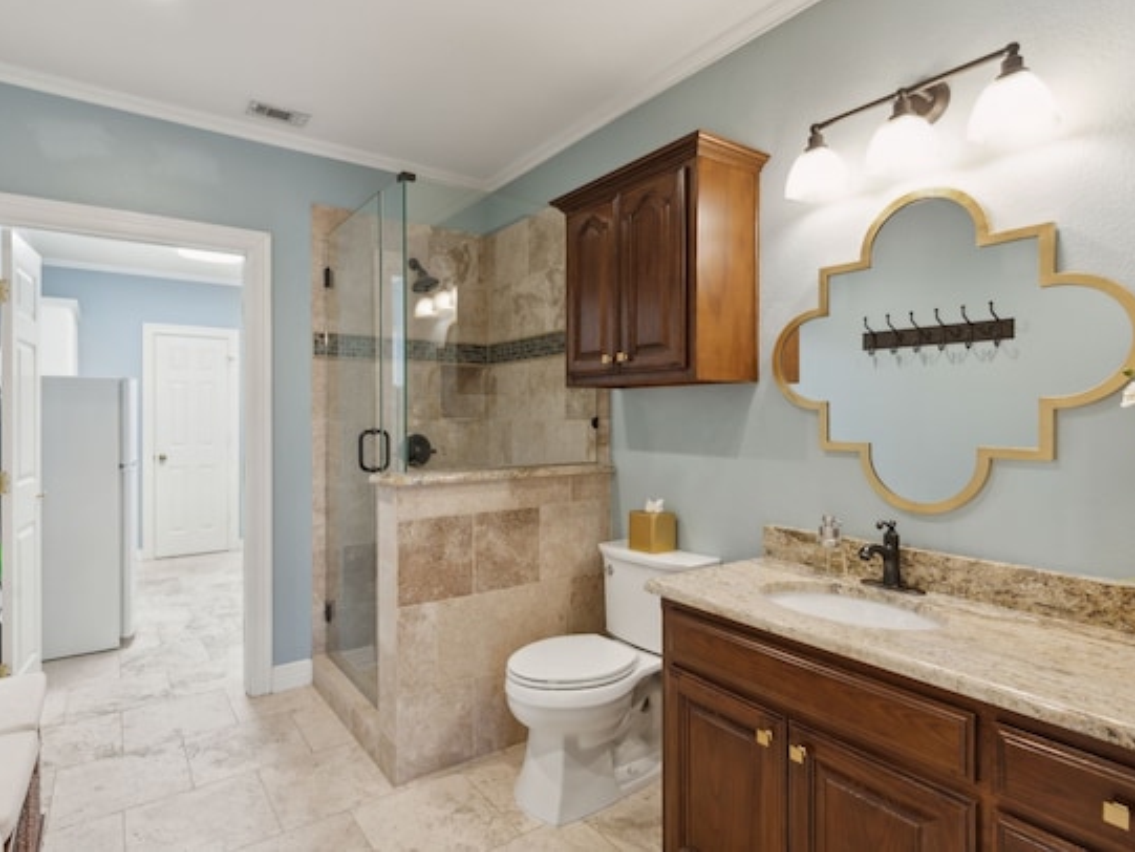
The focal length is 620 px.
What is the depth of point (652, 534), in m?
2.459
